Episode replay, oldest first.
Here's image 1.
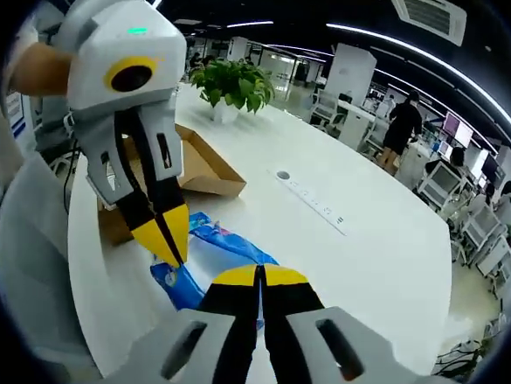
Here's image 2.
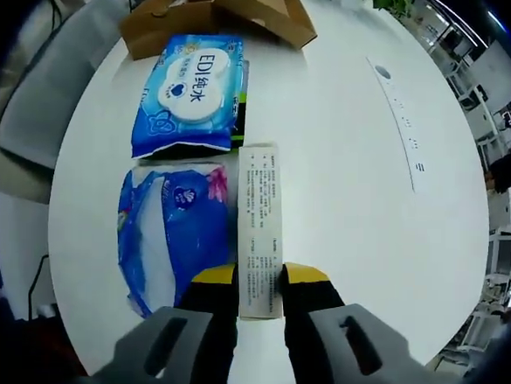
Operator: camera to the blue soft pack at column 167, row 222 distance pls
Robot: 10.9 cm
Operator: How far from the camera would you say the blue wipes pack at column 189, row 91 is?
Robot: 16.0 cm
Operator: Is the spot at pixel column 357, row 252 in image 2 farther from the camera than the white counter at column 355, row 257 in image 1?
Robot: no
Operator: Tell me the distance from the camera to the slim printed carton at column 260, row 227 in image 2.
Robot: 11.3 cm
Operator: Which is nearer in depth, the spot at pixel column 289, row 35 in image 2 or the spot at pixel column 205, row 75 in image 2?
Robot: the spot at pixel column 205, row 75 in image 2
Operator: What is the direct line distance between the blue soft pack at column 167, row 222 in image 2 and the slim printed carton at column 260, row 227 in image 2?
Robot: 6.0 cm
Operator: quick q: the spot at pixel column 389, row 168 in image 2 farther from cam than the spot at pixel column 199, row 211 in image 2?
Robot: yes
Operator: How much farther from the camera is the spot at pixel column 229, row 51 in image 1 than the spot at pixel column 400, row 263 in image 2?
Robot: 508.3 cm
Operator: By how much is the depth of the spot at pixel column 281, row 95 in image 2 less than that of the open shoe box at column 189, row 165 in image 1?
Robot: 23.7 cm
